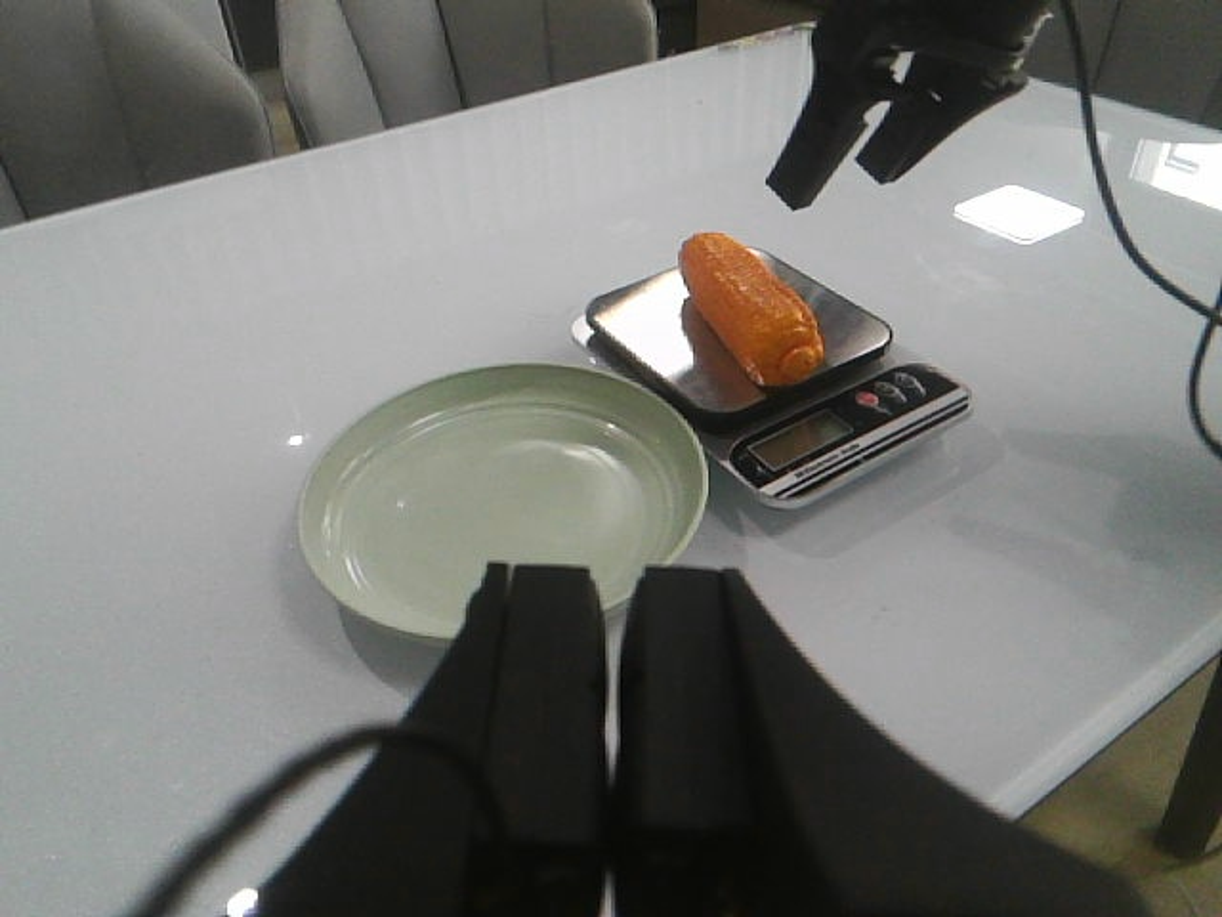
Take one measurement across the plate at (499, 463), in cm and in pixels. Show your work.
True span: about 19.4 cm
Opposite edges: (300, 532), (703, 462)
Apparent span = sqrt((703 - 300)^2 + (532 - 462)^2) = 409 px
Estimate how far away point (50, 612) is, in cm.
44.3
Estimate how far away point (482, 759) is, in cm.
8.0
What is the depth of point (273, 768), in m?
0.37
